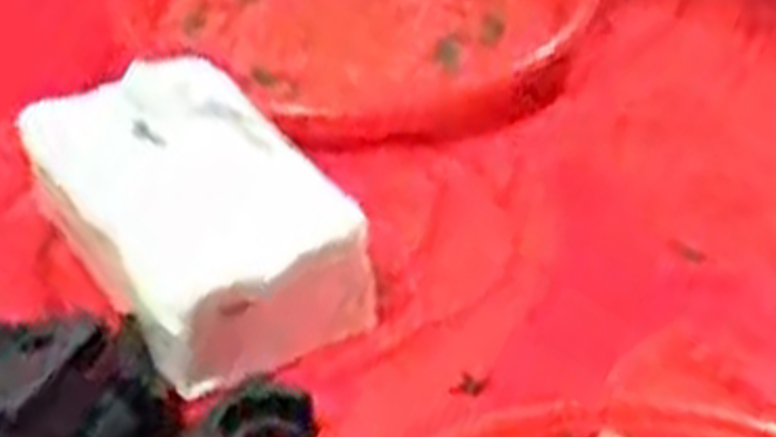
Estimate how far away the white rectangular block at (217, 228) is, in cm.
71.8
